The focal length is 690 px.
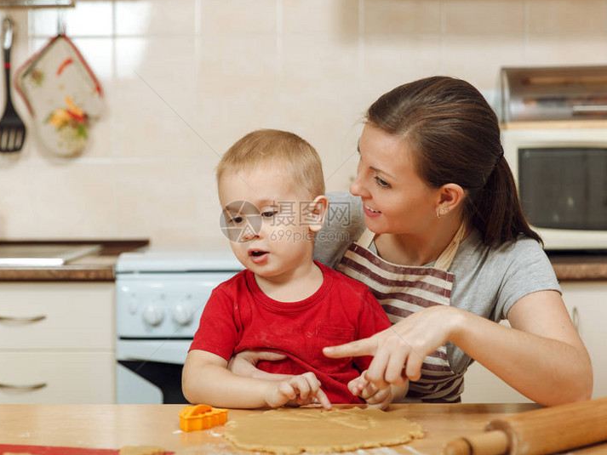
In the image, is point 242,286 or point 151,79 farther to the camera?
point 151,79

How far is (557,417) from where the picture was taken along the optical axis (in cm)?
69

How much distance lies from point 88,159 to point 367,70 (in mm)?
937

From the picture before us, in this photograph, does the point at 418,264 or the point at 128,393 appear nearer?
the point at 418,264

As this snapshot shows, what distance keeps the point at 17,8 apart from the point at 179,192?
78 cm

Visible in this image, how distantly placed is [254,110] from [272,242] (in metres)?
1.37

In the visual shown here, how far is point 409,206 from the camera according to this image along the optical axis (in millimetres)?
937

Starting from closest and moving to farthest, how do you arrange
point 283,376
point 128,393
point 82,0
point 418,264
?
point 283,376, point 418,264, point 128,393, point 82,0

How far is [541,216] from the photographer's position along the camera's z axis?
1830mm

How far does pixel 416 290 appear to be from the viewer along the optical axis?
104cm

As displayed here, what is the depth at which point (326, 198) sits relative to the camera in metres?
0.90

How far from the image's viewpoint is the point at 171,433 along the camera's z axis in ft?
2.44

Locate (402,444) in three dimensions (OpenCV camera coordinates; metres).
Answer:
(0.10, 0.22, 0.71)

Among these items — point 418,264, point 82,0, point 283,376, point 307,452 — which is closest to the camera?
point 307,452

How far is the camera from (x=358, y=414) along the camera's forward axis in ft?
2.63

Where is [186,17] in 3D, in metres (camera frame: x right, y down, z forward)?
(-0.37, -0.67, 2.20)

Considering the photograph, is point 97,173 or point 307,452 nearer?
point 307,452

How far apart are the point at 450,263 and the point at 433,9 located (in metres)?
1.35

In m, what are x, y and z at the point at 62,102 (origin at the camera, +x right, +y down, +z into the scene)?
(-0.76, -0.40, 2.17)

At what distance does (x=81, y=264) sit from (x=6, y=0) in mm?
973

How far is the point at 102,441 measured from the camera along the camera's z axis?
0.72 meters

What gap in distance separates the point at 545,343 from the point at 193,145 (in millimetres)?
1525

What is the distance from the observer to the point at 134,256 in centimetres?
176
